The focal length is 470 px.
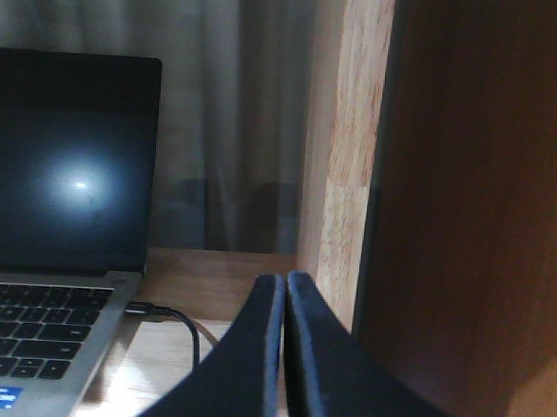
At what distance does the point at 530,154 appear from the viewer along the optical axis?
1.072ft

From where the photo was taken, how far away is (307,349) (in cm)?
8.3

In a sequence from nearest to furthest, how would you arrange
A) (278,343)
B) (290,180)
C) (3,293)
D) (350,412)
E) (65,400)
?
1. (350,412)
2. (278,343)
3. (65,400)
4. (3,293)
5. (290,180)

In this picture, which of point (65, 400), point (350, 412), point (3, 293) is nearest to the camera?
point (350, 412)

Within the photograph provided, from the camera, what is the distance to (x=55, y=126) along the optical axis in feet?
1.543

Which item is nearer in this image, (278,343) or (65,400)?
(278,343)

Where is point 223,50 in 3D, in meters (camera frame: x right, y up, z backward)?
(-0.066, 0.191, -0.564)

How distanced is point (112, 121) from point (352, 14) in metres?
0.351

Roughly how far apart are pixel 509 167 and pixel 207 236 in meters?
0.413

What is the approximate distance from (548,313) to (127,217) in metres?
0.375

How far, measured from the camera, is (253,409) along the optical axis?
0.211ft

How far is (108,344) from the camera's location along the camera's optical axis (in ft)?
1.225

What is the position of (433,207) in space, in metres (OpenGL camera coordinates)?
(0.159, 0.001, -0.483)

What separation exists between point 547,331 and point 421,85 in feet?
1.023

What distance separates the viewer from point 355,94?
0.655 feet

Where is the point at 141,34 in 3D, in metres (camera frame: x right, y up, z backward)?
(-0.158, 0.201, -0.539)

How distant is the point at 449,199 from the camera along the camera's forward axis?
0.446m

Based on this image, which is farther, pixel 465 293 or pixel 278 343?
pixel 465 293

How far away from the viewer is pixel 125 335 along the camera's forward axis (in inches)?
15.23

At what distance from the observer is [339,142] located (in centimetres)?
21.4

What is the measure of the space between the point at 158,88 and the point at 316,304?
43.6 cm

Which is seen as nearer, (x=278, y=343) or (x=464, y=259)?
(x=278, y=343)
